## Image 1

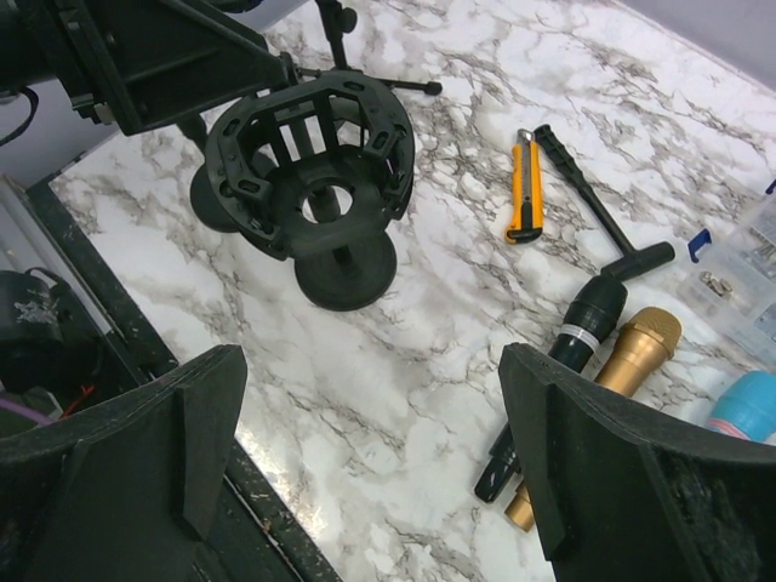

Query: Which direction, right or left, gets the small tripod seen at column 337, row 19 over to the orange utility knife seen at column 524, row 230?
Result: right
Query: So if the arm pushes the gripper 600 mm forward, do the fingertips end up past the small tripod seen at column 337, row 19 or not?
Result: Yes.
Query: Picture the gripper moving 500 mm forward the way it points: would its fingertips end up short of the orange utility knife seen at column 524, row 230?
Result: No.
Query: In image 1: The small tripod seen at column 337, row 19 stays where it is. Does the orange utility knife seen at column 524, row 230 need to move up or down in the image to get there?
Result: up
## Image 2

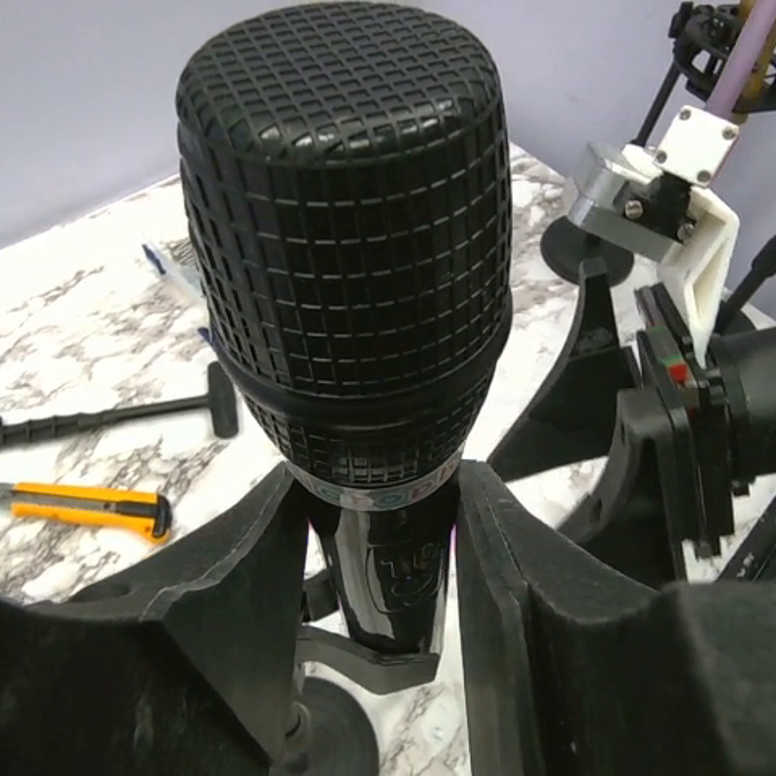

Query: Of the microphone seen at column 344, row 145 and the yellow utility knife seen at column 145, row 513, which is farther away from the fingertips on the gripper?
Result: yellow utility knife
